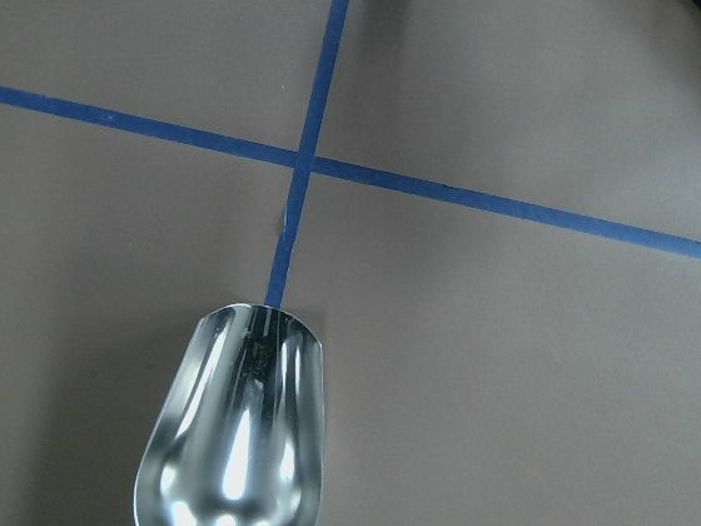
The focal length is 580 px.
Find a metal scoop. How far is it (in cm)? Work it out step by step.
Pixel: (229, 480)
Endpoints: (153, 430), (323, 430)
Size in pixels = 323 - 153 = 170 px
Real size ≈ 9.2 cm
Distance from the camera = focal length · real size / size in pixels = 580 · 9.2 / 170 = 31.4 cm
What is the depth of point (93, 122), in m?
0.342
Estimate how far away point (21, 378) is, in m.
0.335
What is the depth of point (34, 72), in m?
0.342
